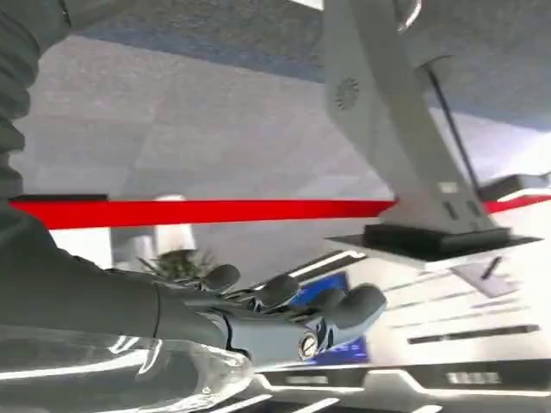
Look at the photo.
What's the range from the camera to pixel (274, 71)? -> roughly 5.7ft
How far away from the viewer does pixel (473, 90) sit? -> roughly 7.9ft
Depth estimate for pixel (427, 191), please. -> roughly 2.9ft
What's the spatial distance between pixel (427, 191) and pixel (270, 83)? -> roughly 3.8ft
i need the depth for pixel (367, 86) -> roughly 3.3ft
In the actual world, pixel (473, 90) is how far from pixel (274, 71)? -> roughly 4.7ft
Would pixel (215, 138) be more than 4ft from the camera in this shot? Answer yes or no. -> yes
